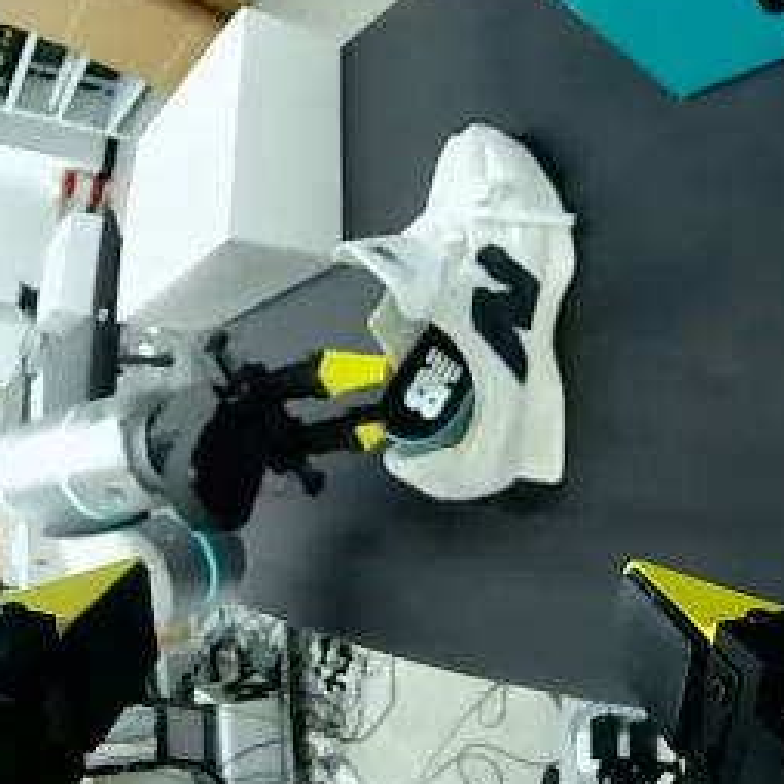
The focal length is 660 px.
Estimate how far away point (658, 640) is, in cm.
8.8
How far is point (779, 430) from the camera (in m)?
0.33
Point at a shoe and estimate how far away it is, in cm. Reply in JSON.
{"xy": [479, 276], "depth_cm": 43.6}
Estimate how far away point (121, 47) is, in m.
3.34
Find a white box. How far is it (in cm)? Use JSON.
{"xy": [239, 177], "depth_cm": 63.7}
